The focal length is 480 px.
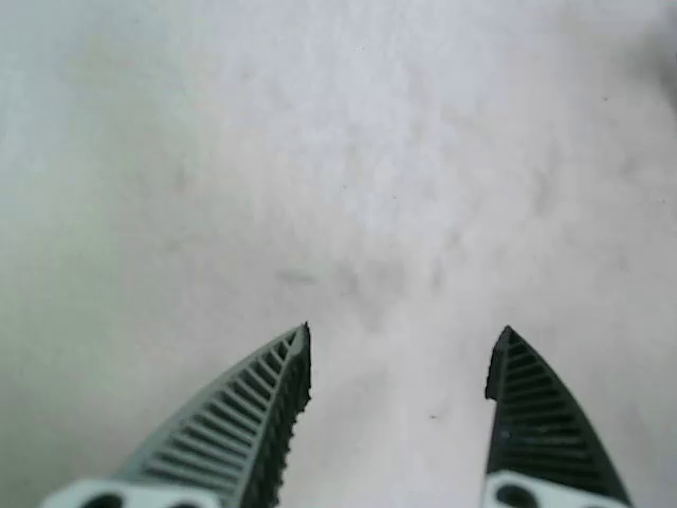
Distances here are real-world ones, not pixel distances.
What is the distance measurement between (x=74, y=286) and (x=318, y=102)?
10.7 centimetres

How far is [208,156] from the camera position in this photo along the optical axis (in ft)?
0.552

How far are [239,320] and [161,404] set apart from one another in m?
0.039

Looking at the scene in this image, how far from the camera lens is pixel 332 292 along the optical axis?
16.1 centimetres

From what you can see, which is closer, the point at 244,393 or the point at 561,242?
the point at 244,393

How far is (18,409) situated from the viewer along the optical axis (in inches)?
6.53

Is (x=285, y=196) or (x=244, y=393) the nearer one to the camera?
(x=244, y=393)

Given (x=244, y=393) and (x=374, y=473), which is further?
(x=374, y=473)

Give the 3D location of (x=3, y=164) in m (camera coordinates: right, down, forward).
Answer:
(-0.122, -0.034, 0.173)

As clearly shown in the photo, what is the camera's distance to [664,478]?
0.145 metres

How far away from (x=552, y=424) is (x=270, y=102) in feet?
0.434

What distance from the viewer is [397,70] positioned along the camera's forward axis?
163 mm

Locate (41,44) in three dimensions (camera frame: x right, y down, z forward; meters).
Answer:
(-0.109, -0.078, 0.176)

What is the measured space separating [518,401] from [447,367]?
5.8 centimetres

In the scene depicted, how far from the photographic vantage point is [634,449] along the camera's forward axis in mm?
147

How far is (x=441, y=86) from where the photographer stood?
0.161 m

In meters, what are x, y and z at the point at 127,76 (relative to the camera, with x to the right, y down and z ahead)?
(-0.076, -0.065, 0.172)

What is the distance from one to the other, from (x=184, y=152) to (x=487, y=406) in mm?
133

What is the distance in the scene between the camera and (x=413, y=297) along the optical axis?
15.8cm

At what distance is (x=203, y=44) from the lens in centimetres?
17.2

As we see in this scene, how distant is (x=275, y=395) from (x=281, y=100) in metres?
0.107
